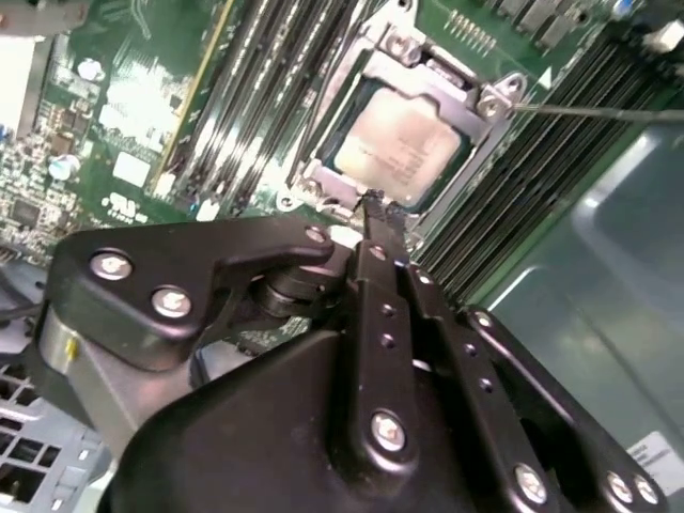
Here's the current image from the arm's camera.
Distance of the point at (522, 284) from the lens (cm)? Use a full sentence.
The picture puts the point at (522, 284) at a depth of 21.3 centimeters.
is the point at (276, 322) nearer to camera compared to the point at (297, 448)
No.
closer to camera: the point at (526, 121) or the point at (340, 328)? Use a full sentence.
Of the point at (526, 121) and the point at (340, 328), the one in front from the camera's view is the point at (340, 328).
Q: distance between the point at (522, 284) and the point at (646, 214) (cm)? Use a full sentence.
The point at (522, 284) and the point at (646, 214) sit about 6.2 centimeters from each other.
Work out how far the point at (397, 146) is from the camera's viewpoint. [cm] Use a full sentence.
Relative to the camera, the point at (397, 146) sits at a depth of 17.7 centimeters.
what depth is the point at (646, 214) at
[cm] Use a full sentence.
The point at (646, 214) has a depth from the camera of 17.1 centimeters.
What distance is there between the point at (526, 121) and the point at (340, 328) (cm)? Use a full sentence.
Between the point at (526, 121) and the point at (340, 328), the distance is 13.9 centimeters.
